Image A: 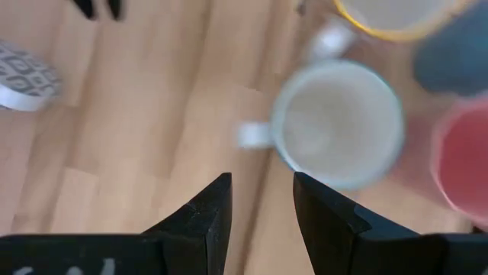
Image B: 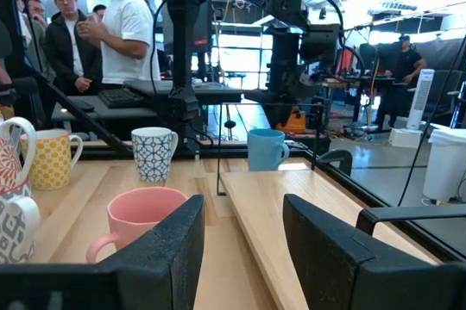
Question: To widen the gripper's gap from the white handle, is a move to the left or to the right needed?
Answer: Right.

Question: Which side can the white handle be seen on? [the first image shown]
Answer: Right.

